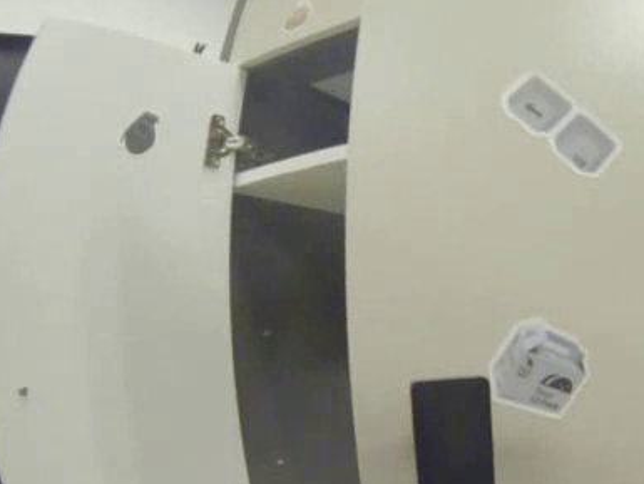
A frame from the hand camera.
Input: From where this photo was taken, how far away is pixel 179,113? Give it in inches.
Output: 20.7 inches
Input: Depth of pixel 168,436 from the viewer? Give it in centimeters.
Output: 45.4 centimeters
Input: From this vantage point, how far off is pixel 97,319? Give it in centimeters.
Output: 43.0 centimeters
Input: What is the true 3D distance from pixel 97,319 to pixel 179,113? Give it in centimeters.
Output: 23.6 centimeters
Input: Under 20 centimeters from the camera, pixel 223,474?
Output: no
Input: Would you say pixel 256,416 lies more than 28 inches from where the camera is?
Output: no
